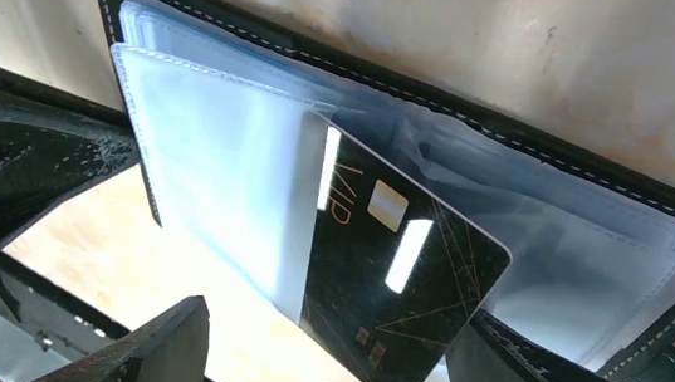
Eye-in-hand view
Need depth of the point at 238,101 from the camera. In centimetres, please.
12.9
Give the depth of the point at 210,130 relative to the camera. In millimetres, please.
138
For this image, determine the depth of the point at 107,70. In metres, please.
0.165
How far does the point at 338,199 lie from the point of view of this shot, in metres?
0.128
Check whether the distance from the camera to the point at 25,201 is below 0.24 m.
yes
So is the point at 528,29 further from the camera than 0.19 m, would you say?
no
